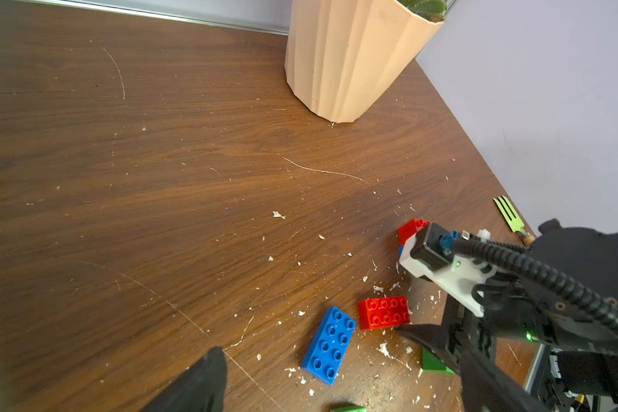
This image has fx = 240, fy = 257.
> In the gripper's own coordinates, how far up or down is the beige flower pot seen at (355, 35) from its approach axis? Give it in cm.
up: 13.6
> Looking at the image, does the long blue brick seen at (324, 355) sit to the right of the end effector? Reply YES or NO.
NO
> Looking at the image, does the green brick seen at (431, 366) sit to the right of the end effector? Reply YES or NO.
YES
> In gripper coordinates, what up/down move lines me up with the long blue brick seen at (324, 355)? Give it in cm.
down: 13.7
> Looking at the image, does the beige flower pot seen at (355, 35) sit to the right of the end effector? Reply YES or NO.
YES
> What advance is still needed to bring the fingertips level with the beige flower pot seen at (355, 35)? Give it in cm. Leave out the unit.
27.7
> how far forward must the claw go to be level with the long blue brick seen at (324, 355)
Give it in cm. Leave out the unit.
9.1
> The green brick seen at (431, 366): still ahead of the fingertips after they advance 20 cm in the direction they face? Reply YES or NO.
NO
